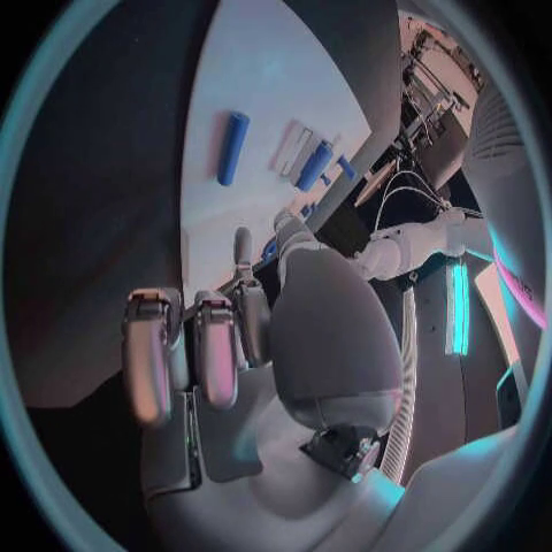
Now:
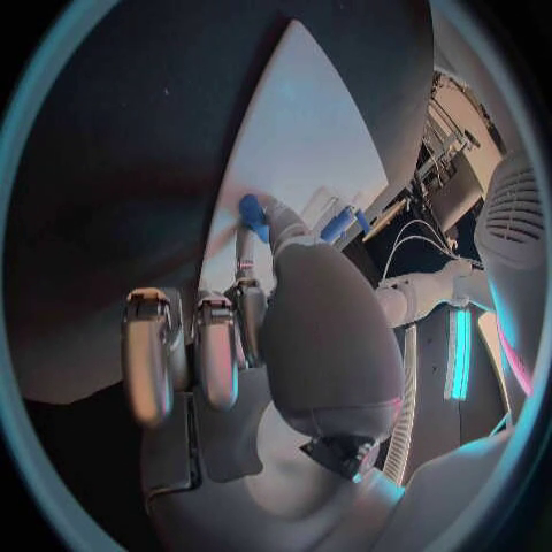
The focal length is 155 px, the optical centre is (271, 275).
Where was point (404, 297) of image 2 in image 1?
[397, 247]
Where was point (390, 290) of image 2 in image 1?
[382, 241]
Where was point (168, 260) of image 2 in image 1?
[144, 204]
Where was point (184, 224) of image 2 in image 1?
[156, 161]
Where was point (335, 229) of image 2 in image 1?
[314, 167]
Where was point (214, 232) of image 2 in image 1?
[186, 168]
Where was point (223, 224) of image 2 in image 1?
[195, 159]
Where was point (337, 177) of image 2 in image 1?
[309, 112]
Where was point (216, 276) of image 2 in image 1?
[196, 225]
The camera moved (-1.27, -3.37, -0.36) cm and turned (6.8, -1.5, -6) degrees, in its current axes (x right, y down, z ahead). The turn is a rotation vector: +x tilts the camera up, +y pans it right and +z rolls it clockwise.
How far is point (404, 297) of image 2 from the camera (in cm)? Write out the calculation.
In image 1: (397, 247)
Lens distortion: too large to triangulate
Estimated depth ≈ 31.1 cm
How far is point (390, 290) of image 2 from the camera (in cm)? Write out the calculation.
In image 1: (382, 241)
Lens distortion: too large to triangulate
Estimated depth ≈ 33.3 cm
